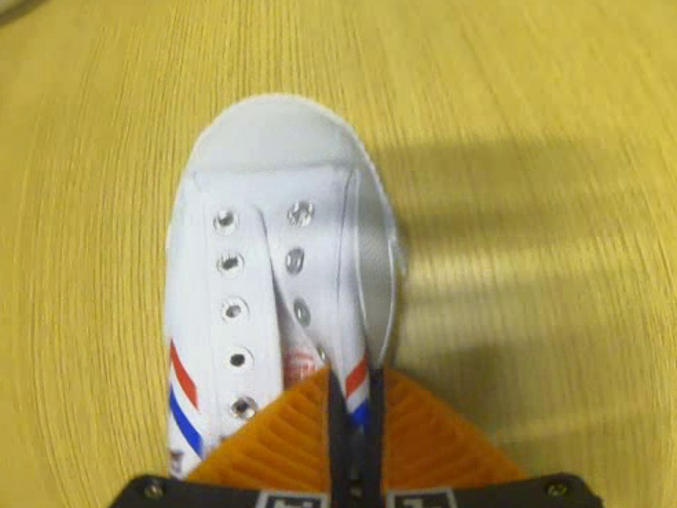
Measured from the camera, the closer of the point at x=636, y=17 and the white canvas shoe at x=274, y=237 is the white canvas shoe at x=274, y=237.
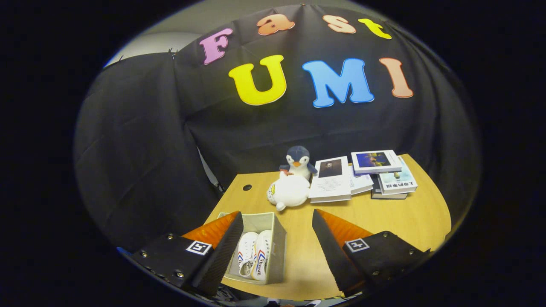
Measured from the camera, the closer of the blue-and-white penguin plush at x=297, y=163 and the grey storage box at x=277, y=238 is the grey storage box.
